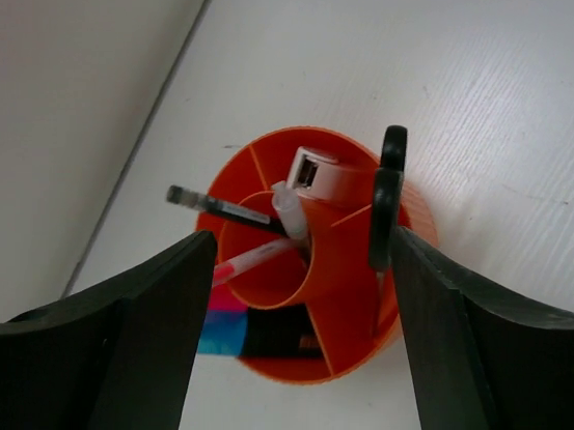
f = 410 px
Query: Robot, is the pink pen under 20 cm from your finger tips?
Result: Yes
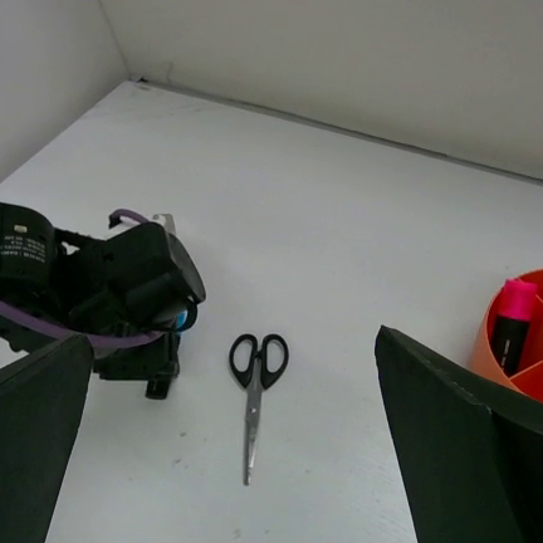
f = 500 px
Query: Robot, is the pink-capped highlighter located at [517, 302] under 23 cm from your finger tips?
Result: No
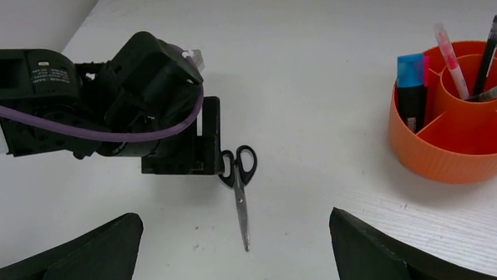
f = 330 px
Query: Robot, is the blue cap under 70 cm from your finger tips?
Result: Yes
